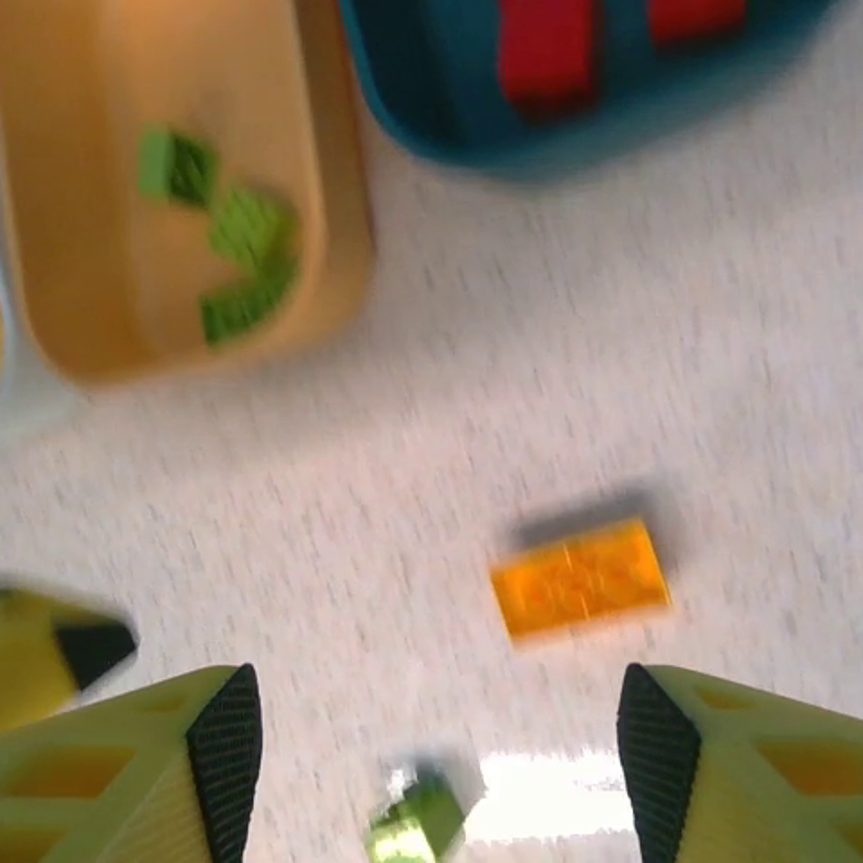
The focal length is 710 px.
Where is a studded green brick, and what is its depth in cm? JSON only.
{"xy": [177, 162], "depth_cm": 32.7}
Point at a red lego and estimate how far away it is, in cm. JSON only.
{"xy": [547, 36], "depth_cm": 24.8}
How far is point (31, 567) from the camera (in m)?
0.415
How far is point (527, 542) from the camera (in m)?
0.293
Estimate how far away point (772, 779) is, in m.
0.061
